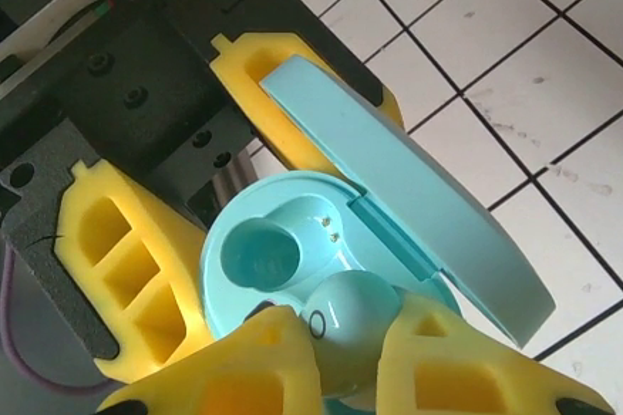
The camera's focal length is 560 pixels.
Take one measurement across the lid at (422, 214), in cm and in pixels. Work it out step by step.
Physical span ≈ 5.1 cm
Opposite edges: (277, 68), (536, 328)
Span in the image = √((536 − 277)² + (328 − 68)²) = 367 px
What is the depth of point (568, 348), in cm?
33.5
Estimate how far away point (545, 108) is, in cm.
41.5
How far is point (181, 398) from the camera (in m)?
0.064
